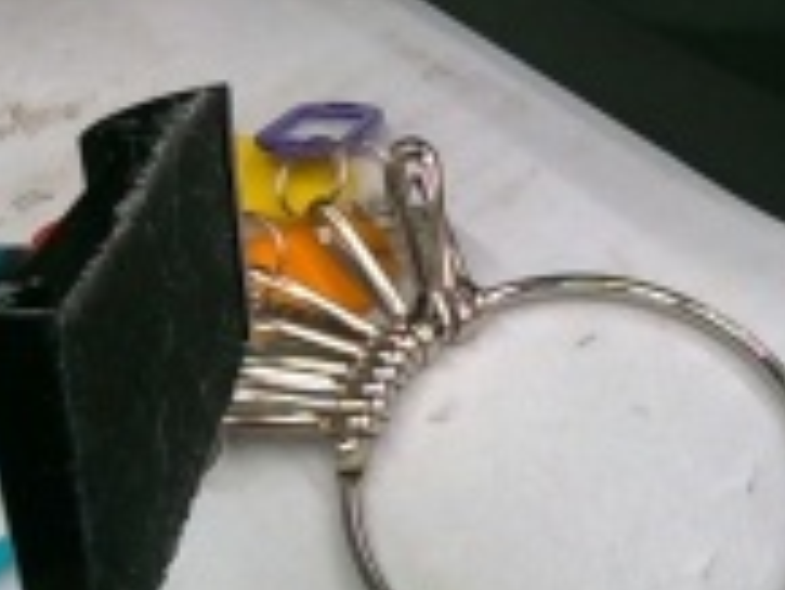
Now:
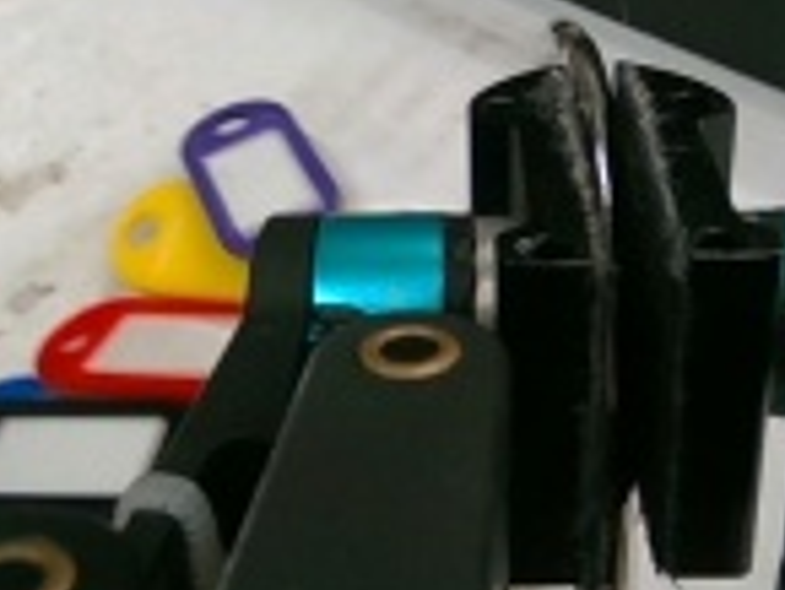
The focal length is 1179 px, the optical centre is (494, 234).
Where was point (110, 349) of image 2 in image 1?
hidden
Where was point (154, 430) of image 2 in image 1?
hidden
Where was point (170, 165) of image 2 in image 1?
hidden
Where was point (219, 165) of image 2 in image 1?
hidden
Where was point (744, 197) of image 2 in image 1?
[612, 221]
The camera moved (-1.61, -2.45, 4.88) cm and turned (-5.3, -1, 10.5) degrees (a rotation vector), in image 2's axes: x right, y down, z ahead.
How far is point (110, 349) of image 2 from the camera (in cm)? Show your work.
Match in image 1: hidden, so can't triangulate
Depth by eye ≈ 19.4 cm
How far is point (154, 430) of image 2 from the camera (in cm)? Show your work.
Match in image 1: hidden, so can't triangulate
Depth by eye ≈ 17.3 cm
